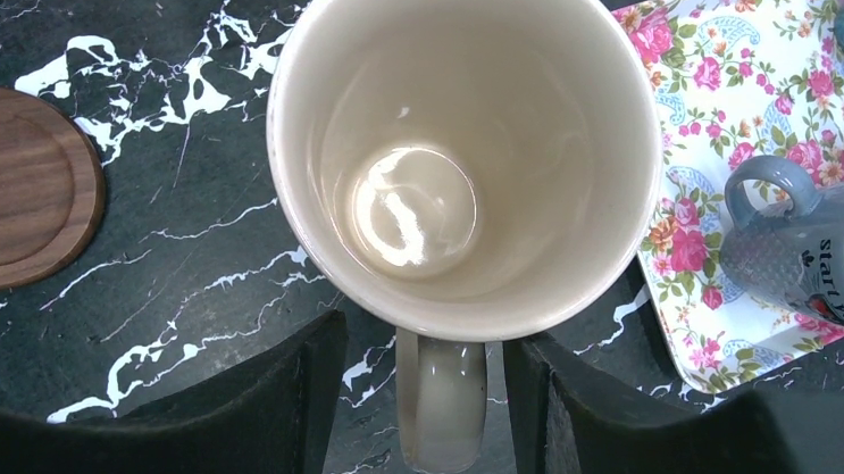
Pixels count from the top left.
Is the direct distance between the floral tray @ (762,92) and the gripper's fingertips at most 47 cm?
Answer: Yes
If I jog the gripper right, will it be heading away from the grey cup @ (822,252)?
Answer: No
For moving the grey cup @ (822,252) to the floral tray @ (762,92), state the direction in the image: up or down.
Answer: Up
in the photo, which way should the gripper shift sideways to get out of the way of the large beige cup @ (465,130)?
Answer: Left
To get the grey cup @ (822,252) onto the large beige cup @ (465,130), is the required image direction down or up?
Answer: Up
